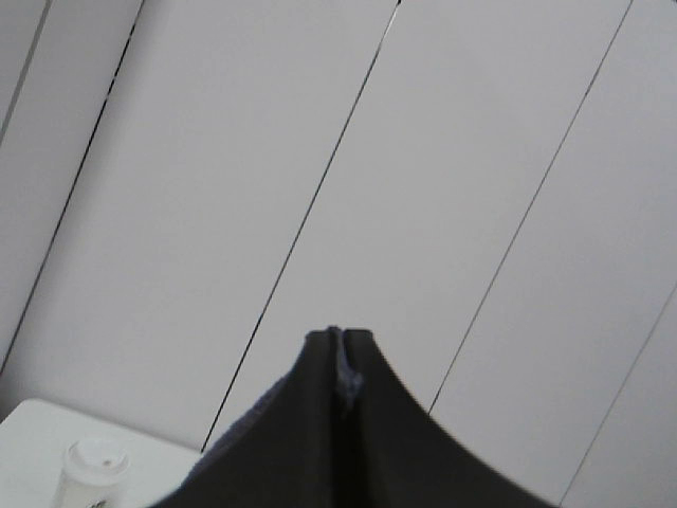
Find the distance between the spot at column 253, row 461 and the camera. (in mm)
69 mm
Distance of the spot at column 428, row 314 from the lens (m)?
1.069 m
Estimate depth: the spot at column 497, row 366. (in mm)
1115 mm
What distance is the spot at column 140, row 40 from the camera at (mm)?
896 mm
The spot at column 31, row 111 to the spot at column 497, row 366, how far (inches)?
38.3 in
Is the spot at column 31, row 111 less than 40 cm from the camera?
No
